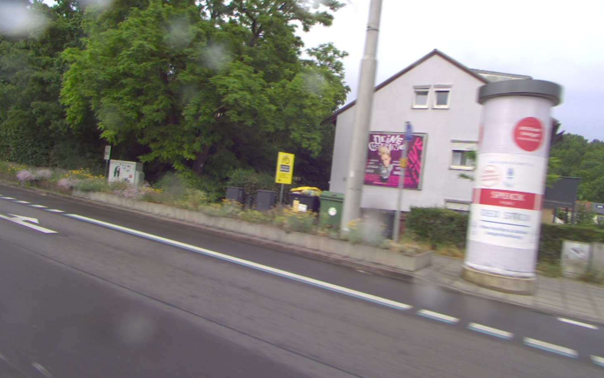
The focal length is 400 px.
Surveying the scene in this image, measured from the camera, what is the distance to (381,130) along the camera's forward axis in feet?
68.1

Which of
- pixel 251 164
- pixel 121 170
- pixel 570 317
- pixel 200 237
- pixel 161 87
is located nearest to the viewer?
pixel 570 317

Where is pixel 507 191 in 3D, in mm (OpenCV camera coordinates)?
(4234, 55, 8399)

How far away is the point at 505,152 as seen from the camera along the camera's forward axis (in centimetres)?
846

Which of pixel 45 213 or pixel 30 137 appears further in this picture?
pixel 30 137

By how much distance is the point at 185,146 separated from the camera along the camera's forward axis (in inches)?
783

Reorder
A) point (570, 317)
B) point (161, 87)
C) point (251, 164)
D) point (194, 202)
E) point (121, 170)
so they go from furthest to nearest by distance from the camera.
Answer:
point (251, 164)
point (121, 170)
point (161, 87)
point (194, 202)
point (570, 317)

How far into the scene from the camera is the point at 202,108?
54.4 feet

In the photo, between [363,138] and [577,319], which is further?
[363,138]

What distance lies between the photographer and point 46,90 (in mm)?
21313

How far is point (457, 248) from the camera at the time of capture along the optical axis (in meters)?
12.6

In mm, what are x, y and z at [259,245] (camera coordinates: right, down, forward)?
(-1100, 1406, 10420)

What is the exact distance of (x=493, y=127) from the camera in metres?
8.68

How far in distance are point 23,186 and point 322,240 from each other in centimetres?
1426

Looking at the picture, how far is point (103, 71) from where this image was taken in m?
17.6

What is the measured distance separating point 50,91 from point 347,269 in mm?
20215

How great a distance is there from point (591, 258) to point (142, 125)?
16.9 meters

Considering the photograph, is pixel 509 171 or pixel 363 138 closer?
pixel 509 171

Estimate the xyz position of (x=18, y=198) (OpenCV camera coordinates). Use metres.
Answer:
(-10.01, 0.32, 14.23)

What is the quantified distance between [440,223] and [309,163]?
12.5 m

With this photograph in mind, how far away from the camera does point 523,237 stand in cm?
834

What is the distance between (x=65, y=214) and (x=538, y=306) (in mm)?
11925

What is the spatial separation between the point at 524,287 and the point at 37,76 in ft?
79.7
